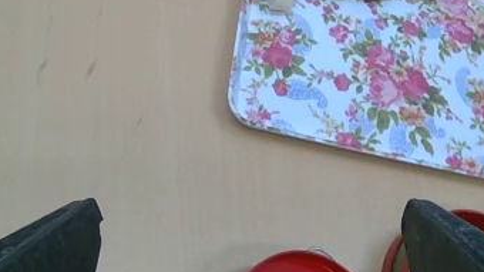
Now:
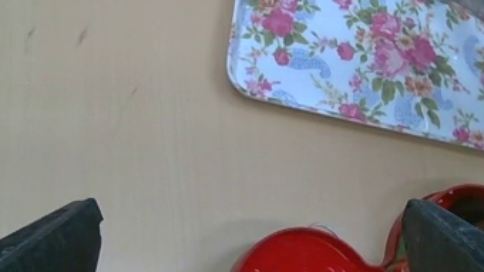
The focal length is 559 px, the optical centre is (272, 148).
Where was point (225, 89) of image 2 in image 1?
[227, 119]
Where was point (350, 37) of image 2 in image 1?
[346, 69]
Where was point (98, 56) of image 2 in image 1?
[106, 87]
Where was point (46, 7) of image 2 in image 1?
[57, 42]
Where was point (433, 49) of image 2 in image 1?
[426, 80]
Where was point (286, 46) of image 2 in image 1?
[285, 77]
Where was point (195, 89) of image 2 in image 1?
[198, 118]
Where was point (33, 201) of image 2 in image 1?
hidden
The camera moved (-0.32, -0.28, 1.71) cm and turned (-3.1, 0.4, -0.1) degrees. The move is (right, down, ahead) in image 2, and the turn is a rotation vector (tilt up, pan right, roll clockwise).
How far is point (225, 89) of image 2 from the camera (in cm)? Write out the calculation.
Same point in image 1: (227, 119)
Lens distortion: small
Without the rotation = (227, 119) rotated by (3.1, -0.4, 0.1) degrees = (223, 88)
Disparity in x = 223 − 225 = -2 px, too small to triangulate
Depth ≈ 40.0 cm
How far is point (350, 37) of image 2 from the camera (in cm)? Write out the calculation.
Same point in image 1: (346, 69)
Lens distortion: small
Without the rotation = (346, 69) rotated by (3.1, -0.4, 0.1) degrees = (343, 38)
Disparity in x = 343 − 350 = -7 px, too small to triangulate
Depth ≈ 44.4 cm
